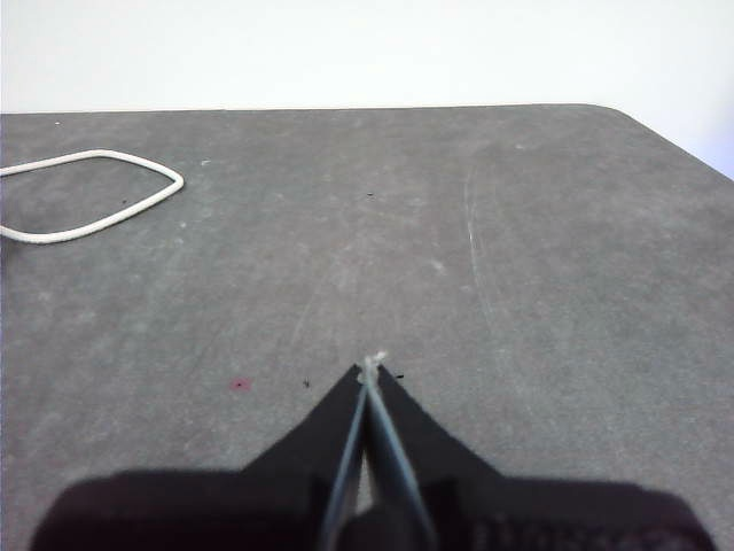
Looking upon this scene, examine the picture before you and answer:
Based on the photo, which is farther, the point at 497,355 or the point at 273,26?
the point at 273,26

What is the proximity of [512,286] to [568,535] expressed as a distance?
0.327m

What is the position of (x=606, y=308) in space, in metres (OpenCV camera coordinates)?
(0.155, 0.023, 0.351)

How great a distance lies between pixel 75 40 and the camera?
650mm

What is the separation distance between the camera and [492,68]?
2.318ft

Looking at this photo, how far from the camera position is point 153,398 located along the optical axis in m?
0.277

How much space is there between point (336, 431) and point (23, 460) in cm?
22.8

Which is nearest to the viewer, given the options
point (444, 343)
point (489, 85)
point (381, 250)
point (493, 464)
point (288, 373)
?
point (493, 464)

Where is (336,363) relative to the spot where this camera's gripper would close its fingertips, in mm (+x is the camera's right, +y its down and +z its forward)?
(-23, 26, 168)

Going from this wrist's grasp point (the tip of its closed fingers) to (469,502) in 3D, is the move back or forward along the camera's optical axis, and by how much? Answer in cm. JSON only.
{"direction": "back", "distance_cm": 7.9}

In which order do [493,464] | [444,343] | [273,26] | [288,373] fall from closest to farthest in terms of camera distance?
[493,464]
[288,373]
[444,343]
[273,26]

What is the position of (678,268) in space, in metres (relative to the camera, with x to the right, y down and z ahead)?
(0.229, -0.004, 0.395)

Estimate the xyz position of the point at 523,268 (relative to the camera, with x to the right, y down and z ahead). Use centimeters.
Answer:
(11.1, -0.4, 39.1)

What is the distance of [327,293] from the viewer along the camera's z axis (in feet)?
1.181

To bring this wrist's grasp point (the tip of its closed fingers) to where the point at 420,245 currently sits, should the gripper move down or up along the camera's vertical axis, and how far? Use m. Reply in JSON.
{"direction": "up", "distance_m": 0.049}

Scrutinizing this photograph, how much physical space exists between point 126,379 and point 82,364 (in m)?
0.032

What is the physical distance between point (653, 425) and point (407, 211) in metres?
0.265

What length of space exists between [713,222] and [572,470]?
326mm

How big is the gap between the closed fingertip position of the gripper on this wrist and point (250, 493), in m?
0.080

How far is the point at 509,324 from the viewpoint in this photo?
1.100ft

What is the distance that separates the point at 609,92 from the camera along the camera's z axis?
0.735 metres

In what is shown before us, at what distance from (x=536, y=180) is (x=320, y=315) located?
0.986 ft

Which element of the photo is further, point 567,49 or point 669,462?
point 567,49

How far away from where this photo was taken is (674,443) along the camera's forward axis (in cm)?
26.0

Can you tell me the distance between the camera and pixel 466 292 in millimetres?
364

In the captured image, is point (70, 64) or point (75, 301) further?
point (70, 64)

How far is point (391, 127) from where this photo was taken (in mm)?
664
